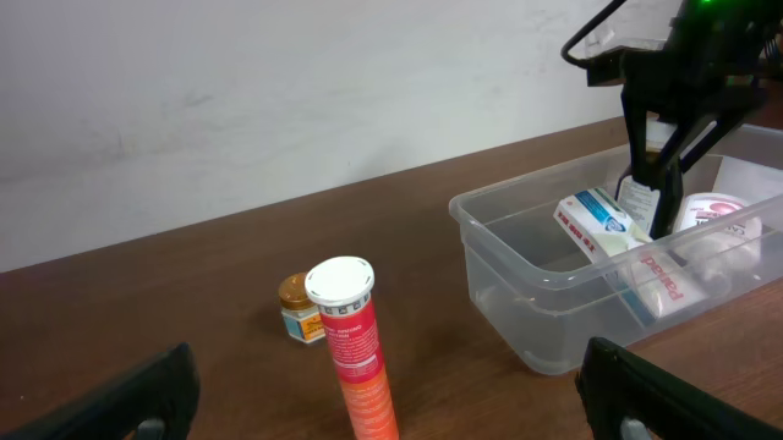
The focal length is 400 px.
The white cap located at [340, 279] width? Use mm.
32 millimeters
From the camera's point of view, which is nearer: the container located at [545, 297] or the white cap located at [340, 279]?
the white cap
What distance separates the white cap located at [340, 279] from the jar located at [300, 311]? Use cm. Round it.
16 centimeters
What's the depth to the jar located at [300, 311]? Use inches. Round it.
13 inches
